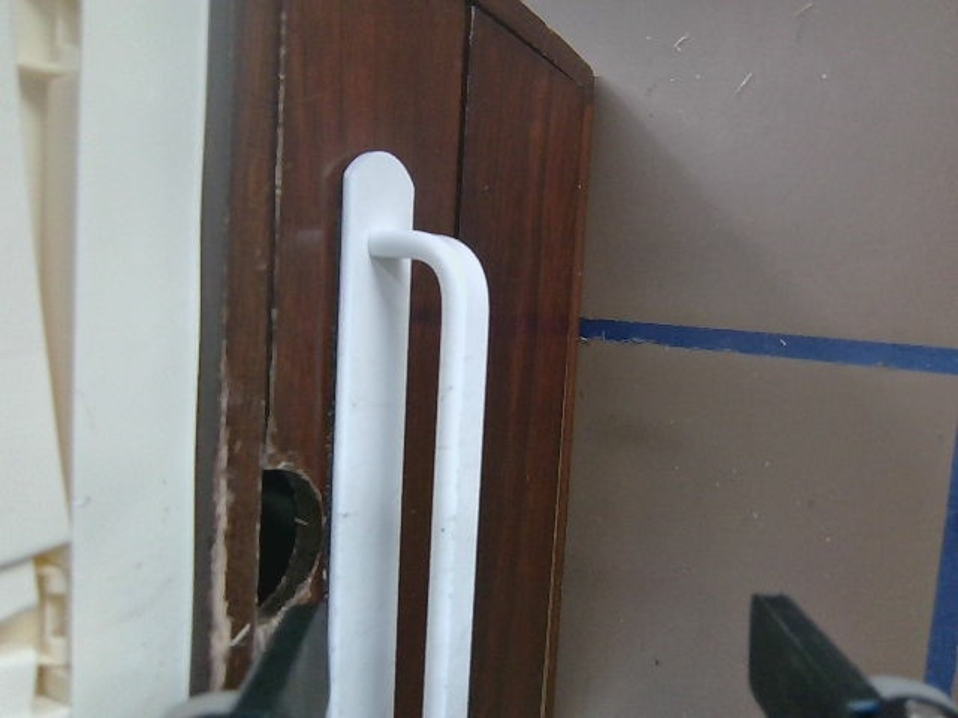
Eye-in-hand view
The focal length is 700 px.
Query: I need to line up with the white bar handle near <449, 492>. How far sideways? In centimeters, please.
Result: left 2.0
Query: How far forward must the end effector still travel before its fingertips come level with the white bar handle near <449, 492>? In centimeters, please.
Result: 2.0
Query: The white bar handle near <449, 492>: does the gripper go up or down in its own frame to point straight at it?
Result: up
